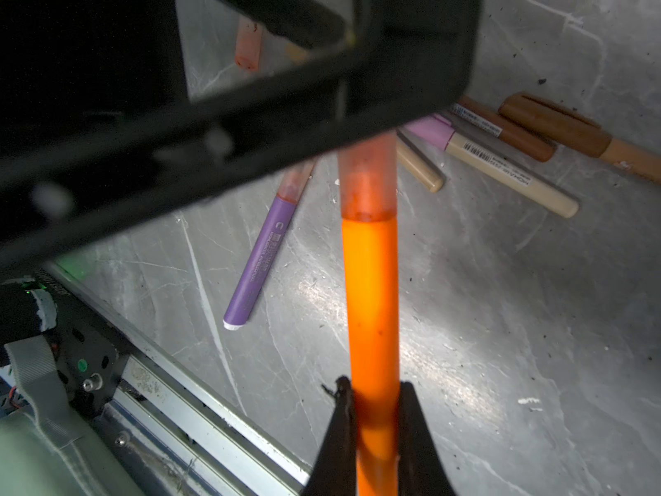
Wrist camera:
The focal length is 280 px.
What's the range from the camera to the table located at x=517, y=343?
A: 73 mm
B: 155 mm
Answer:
B
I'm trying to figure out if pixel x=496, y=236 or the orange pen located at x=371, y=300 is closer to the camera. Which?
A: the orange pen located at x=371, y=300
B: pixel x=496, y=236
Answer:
A
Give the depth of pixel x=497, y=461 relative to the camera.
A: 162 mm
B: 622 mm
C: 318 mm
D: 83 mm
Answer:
A
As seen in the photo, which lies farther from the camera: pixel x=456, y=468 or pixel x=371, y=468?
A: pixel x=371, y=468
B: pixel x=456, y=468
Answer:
B
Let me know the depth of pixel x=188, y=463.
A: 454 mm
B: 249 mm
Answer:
B
